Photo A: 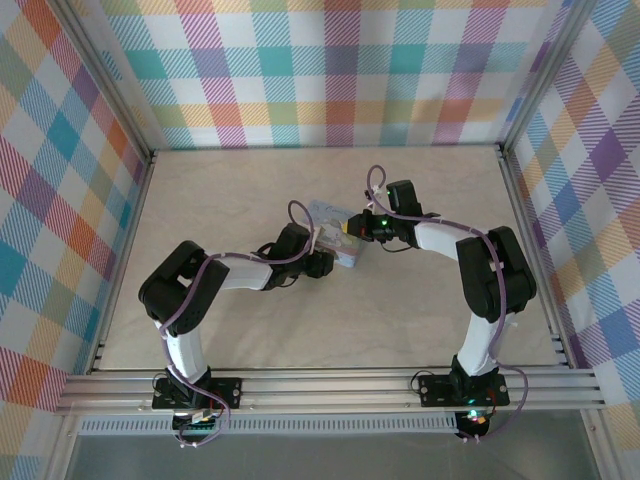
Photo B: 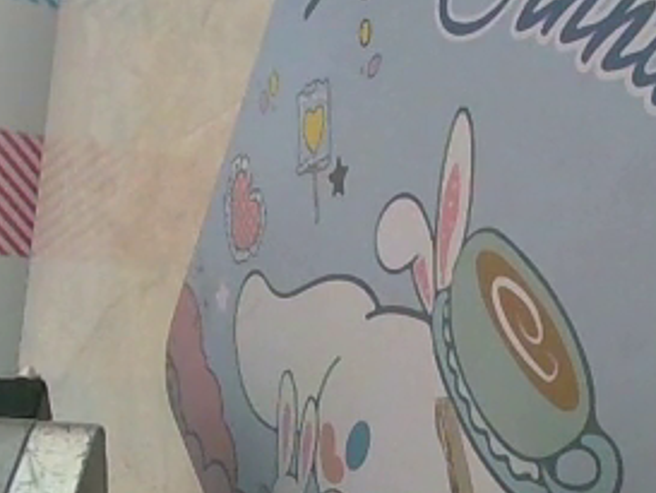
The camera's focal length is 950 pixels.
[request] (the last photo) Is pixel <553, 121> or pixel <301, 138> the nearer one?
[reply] Pixel <553, 121>
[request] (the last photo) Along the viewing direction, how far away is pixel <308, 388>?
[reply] 15.2 cm
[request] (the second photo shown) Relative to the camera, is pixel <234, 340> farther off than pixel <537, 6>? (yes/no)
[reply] Yes
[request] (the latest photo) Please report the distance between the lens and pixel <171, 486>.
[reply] 40.6 cm
